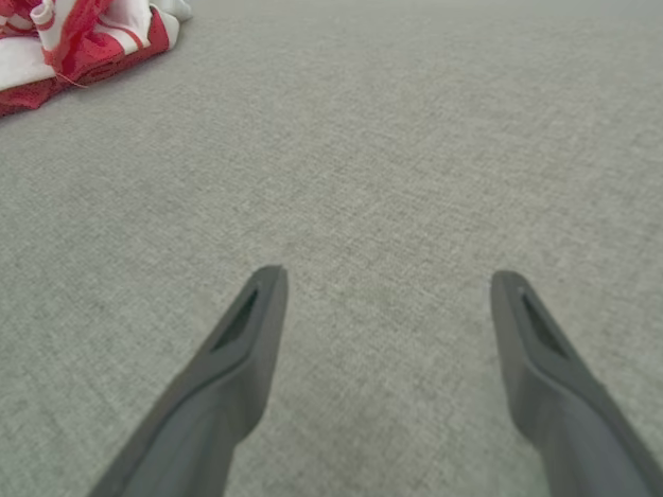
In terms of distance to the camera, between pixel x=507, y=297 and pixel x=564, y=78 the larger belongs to pixel x=564, y=78.
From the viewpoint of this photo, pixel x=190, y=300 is 158mm away.
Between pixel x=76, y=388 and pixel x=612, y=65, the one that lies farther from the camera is pixel x=612, y=65.
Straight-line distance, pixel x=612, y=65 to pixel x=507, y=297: 177mm.
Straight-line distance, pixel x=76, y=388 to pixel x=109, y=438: 22mm.
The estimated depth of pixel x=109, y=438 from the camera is 129mm.
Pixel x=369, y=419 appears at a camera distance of 114mm.
